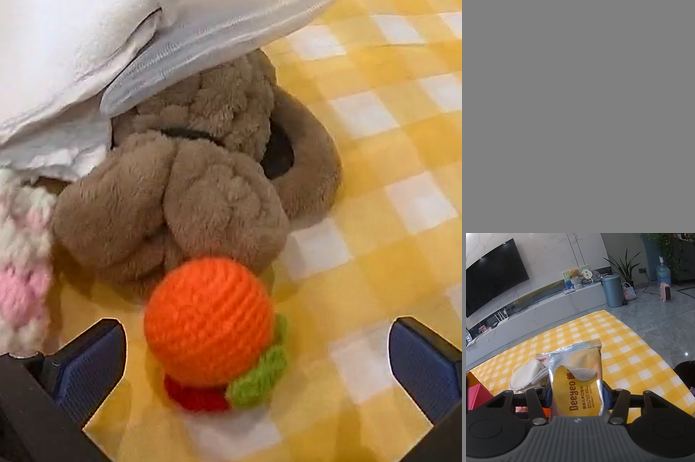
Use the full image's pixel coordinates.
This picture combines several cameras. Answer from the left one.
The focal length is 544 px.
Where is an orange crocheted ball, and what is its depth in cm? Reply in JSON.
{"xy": [210, 320], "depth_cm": 15.2}
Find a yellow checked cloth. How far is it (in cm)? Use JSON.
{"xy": [435, 121], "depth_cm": 27.3}
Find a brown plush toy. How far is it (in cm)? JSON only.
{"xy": [203, 179], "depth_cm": 17.1}
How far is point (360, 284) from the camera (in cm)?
21.6
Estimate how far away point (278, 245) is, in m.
0.176
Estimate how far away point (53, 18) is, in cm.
20.2
